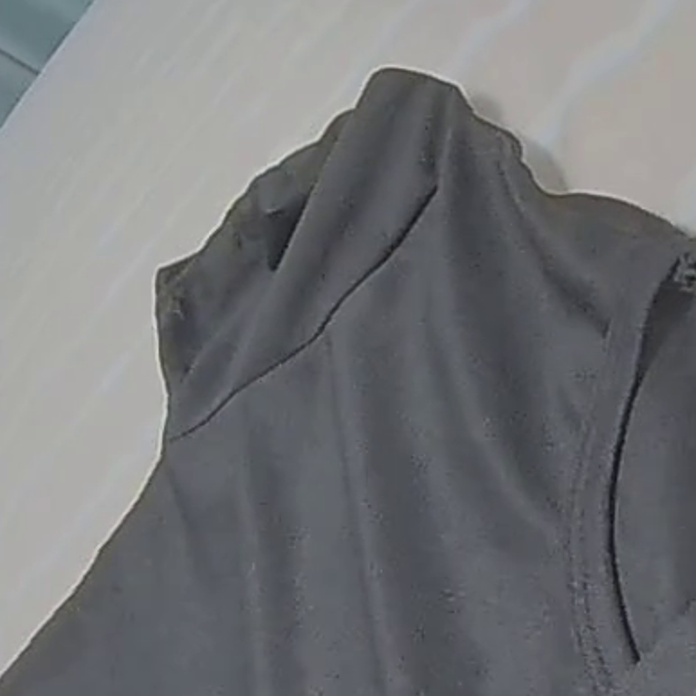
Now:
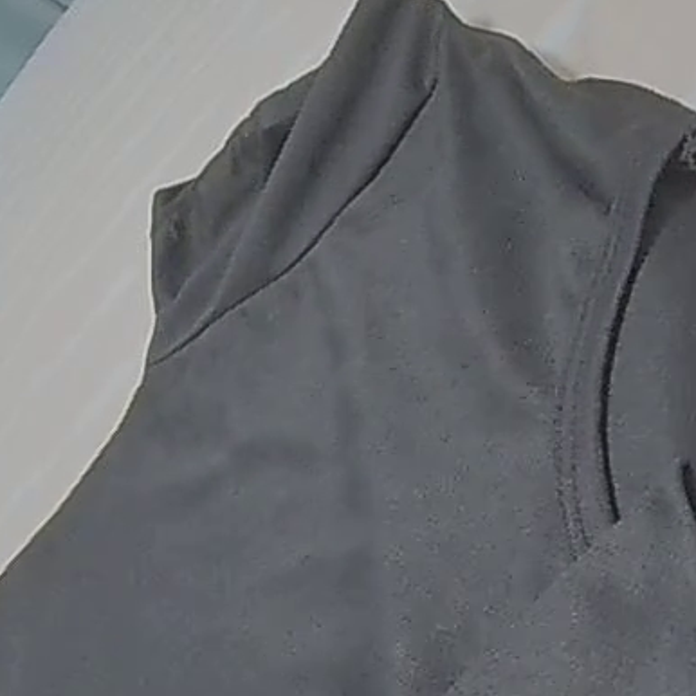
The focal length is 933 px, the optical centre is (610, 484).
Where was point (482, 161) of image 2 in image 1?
[479, 268]
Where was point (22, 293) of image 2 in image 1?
[16, 372]
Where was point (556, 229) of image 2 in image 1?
[556, 343]
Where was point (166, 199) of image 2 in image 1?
[168, 276]
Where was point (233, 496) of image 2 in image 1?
[249, 600]
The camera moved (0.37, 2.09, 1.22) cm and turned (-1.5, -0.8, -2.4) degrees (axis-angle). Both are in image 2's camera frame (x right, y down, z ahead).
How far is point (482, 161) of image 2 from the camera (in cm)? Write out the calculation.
Match in image 1: (479, 268)
Lens distortion: too large to triangulate
Depth ≈ 25.8 cm
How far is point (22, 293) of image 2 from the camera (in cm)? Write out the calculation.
Match in image 1: (16, 372)
Lens distortion: too large to triangulate
Depth ≈ 57.3 cm
